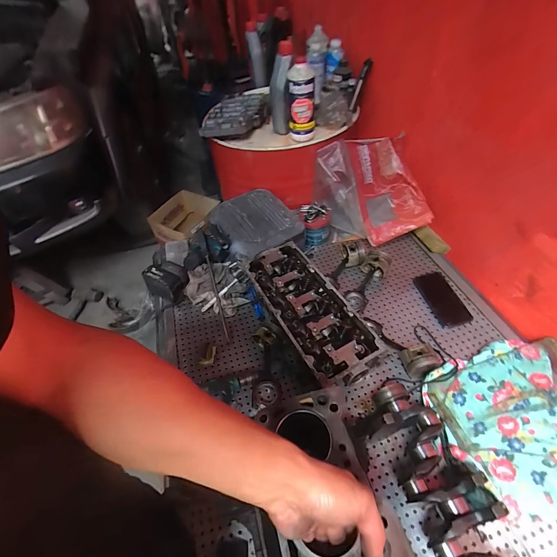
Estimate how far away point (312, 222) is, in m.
0.952
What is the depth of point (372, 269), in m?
0.817
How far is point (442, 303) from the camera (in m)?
0.800
